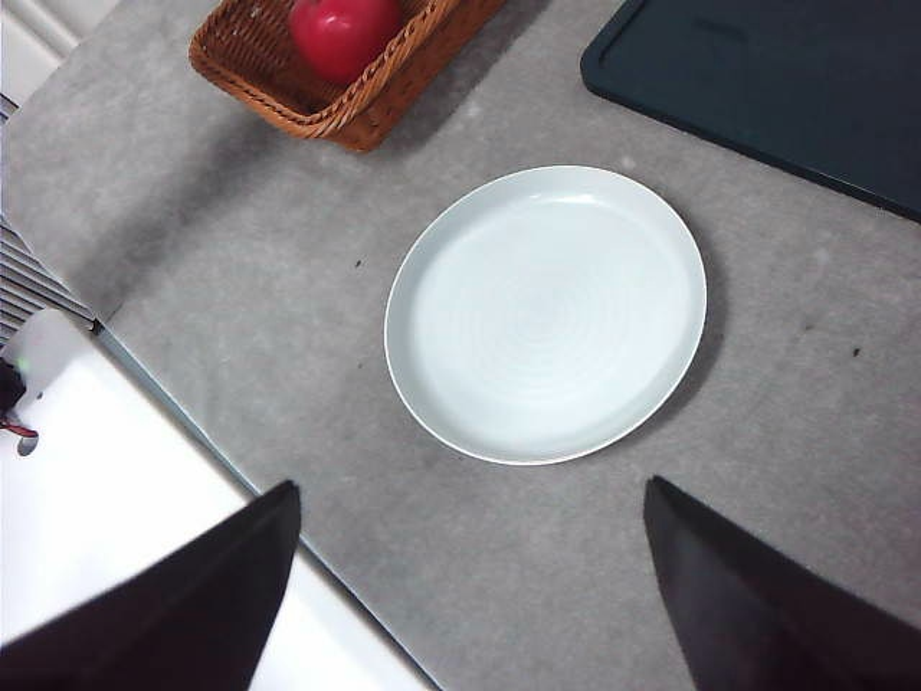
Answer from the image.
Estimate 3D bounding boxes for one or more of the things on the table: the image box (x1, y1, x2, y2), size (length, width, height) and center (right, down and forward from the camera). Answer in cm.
1. white plate: [384, 167, 707, 465], [18.1, 17.8, 1.5], [4.4, -2.1, 37.7] cm

